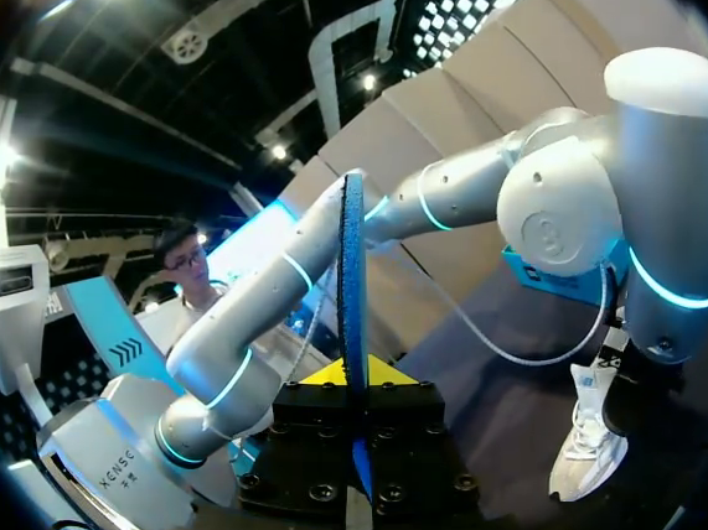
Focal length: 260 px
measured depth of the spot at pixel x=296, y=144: 563 cm.
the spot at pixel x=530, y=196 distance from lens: 12 cm.
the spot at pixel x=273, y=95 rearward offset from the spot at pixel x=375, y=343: 195 cm.
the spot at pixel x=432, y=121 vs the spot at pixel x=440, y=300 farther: The spot at pixel x=440, y=300.
